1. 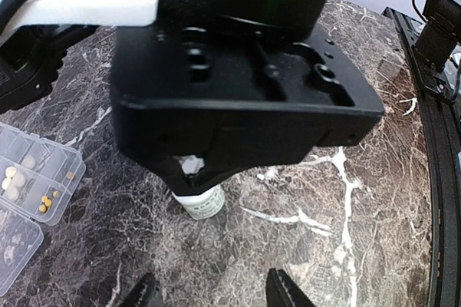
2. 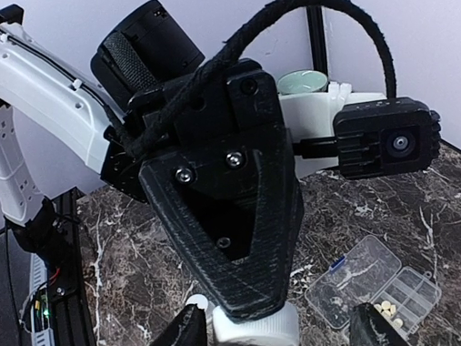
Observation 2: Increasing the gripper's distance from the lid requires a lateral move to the left.
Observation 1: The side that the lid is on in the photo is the left.
